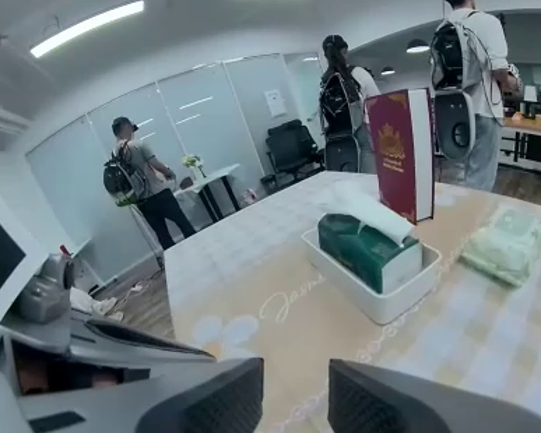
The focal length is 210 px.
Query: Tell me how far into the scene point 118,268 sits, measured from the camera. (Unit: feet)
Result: 9.9
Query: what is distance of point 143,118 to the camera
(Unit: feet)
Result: 9.6
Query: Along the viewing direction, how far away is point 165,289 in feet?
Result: 6.8
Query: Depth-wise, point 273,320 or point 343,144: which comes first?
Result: point 273,320
